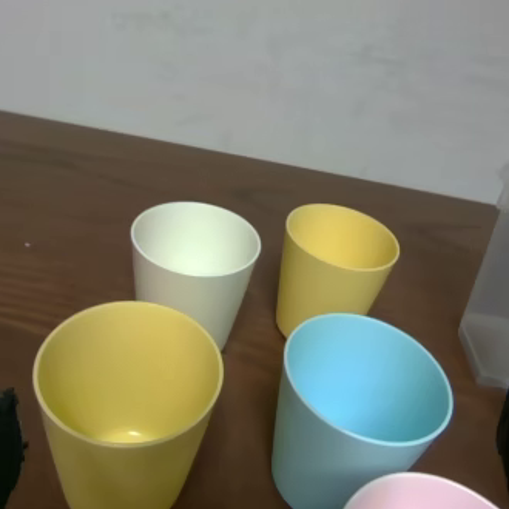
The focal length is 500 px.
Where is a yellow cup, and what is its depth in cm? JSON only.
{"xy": [341, 247], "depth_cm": 35.8}
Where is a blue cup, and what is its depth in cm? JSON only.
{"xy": [364, 395], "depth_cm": 27.2}
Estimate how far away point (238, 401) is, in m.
0.305
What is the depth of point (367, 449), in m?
0.202
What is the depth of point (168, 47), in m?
0.540
